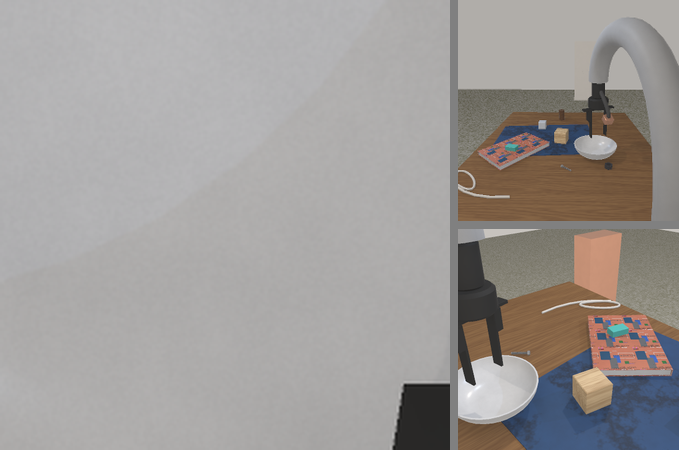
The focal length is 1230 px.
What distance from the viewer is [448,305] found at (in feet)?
0.61

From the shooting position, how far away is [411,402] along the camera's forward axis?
0.338ft

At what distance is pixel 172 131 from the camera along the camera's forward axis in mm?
172

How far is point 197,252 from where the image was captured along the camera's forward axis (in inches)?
7.15

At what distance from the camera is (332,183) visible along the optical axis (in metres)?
0.18

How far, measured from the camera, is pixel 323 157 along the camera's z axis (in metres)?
0.18

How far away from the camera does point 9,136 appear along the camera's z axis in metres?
0.17
